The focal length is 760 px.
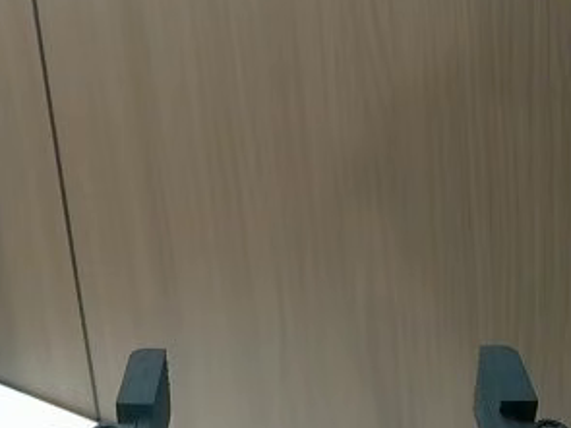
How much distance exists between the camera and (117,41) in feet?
1.90

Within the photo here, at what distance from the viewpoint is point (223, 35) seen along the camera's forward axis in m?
0.51

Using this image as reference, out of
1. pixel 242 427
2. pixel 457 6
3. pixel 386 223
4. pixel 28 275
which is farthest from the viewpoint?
pixel 28 275

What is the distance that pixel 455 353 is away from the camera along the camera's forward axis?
0.45 metres

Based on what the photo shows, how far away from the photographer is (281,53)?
0.48 meters

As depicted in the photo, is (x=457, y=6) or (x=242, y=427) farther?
(x=242, y=427)

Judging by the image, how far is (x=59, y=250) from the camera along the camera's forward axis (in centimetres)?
69.3

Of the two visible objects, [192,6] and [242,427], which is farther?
[242,427]

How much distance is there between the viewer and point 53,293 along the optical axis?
71.7cm

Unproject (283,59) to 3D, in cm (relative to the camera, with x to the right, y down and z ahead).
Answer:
(-0.1, -9.8, 48.0)

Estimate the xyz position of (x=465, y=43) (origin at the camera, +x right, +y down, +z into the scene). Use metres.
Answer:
(0.095, -0.090, 0.401)

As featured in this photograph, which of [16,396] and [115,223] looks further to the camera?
[16,396]

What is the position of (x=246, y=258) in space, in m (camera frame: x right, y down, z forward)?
(-0.028, 0.032, 0.546)

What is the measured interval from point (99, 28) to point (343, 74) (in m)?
0.23

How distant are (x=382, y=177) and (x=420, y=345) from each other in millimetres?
106

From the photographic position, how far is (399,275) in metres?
0.47

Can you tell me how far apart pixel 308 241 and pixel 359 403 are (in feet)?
0.38

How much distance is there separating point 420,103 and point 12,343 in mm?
547

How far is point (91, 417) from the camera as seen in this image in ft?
2.39

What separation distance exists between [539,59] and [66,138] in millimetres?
413

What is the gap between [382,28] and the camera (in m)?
0.43

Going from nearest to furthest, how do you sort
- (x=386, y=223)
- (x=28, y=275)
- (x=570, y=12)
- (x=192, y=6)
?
(x=570, y=12) < (x=386, y=223) < (x=192, y=6) < (x=28, y=275)

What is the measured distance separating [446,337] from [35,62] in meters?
0.42
